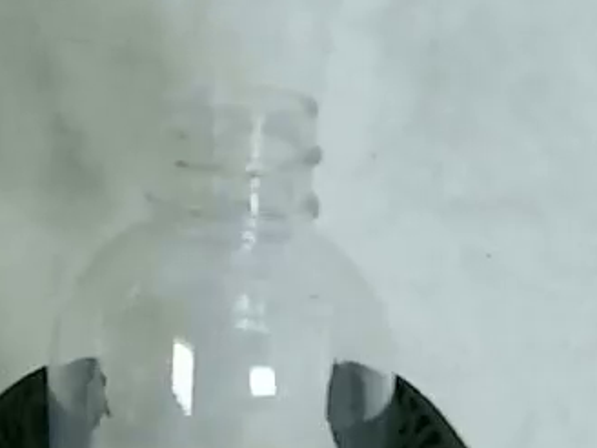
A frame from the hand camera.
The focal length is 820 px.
Measure how much further back the spot at column 146, row 6 is relative to the spot at column 130, row 439. Tell me briefly.
Estimated 0.034 m.
I'd like to know the distance between the spot at column 193, row 33 and the spot at column 335, row 146. Tell me briefly.
Somewhere around 0.034 m.
please estimate depth for the spot at column 193, row 33
Tell me briefly.
About 0.153 m from the camera.
how far away is the spot at column 13, row 292 from the camera in this shot
Tell me briefly.
Looks like 0.168 m.
Please tell me the depth of the spot at column 93, row 101 as seen from the camera. Answer in a sentence.
That's 0.156 m.
What's the depth to the spot at column 375, row 77? Tell me briefly.
Maybe 0.158 m.
For the log: distance between the spot at column 130, row 439 and the spot at column 13, row 292? Tell me briefly.
roughly 0.064 m
